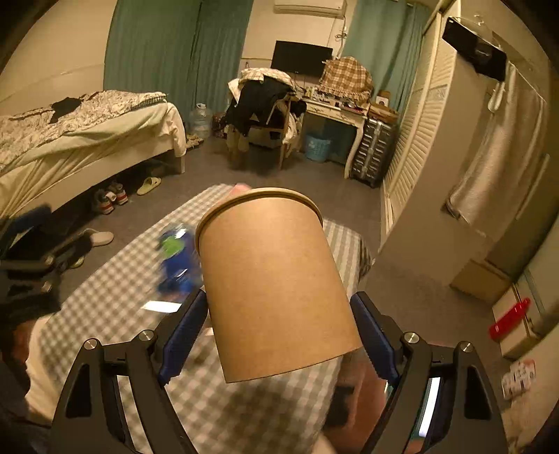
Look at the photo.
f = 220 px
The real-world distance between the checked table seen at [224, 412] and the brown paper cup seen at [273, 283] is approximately 0.196 meters.
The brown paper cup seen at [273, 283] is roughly 0.067 meters across.
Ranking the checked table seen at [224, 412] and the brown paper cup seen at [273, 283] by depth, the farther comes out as the checked table.
